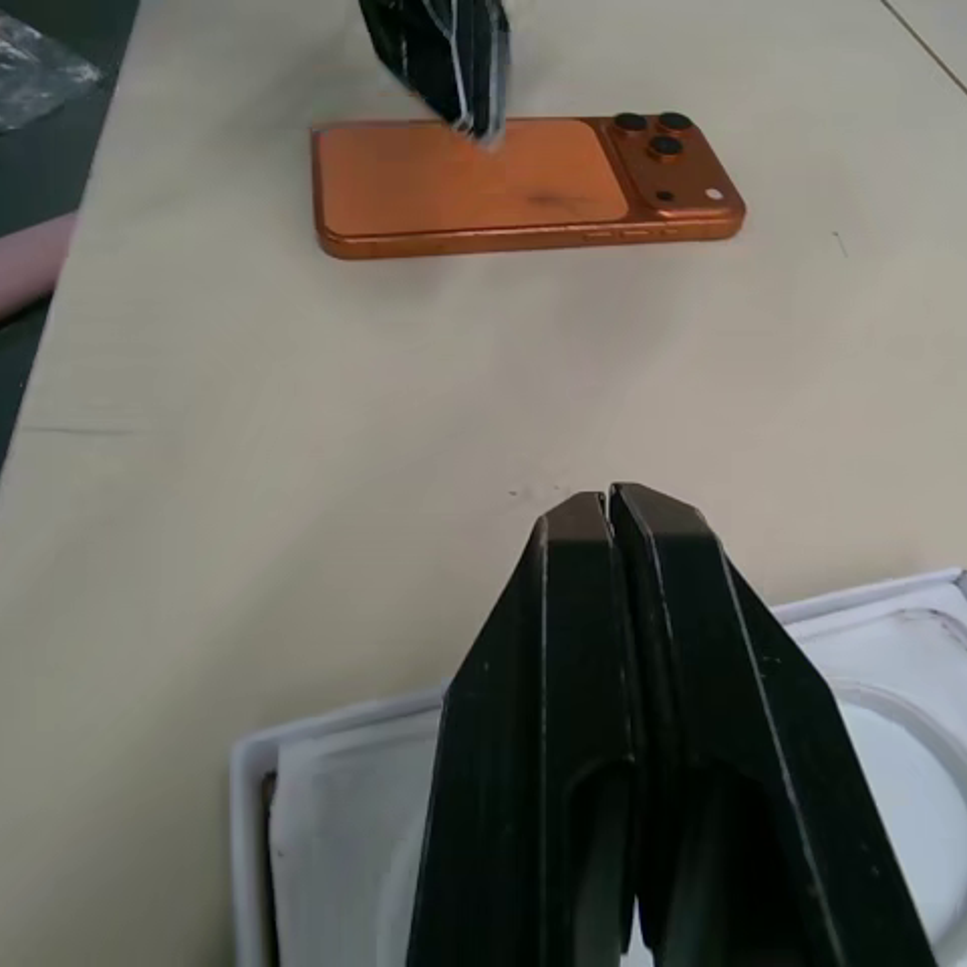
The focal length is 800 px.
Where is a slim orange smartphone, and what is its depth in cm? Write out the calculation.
Pixel: (536, 182)
Endpoints: (315, 192), (728, 177)
Apparent size = √((728 - 315)² + (192 - 177)²) = 413 px
True size ≈ 15.6 cm
Distance from the camera = focal length · true size / apparent size = 800 · 15.6 / 413 = 30.2 cm
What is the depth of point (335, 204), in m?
0.275
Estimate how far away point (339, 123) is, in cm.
32.1
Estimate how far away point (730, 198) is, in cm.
30.3
